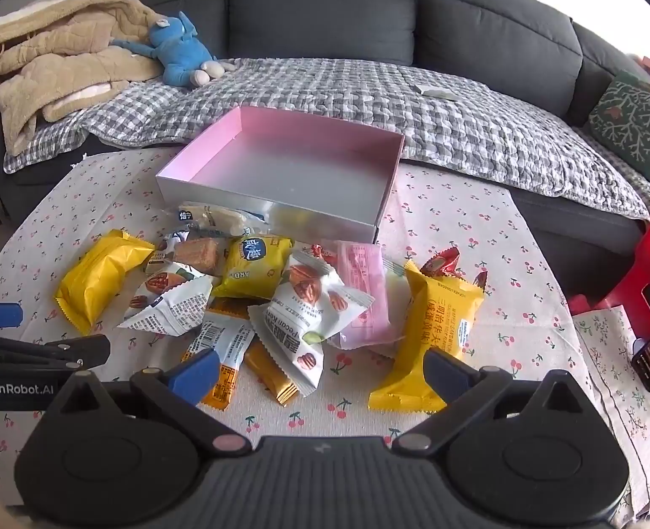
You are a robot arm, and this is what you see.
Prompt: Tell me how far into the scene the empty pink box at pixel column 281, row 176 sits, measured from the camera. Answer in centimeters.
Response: Somewhere near 38.6 centimeters.

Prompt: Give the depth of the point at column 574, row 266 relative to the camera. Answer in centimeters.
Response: Around 55.3 centimeters.

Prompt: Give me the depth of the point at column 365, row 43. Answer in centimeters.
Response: Around 74.3 centimeters.

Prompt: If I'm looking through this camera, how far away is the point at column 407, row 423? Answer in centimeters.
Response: Somewhere near 19.7 centimeters.

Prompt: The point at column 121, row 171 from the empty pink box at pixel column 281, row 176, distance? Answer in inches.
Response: It's about 11.5 inches.

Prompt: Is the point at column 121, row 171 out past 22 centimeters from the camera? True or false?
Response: True.

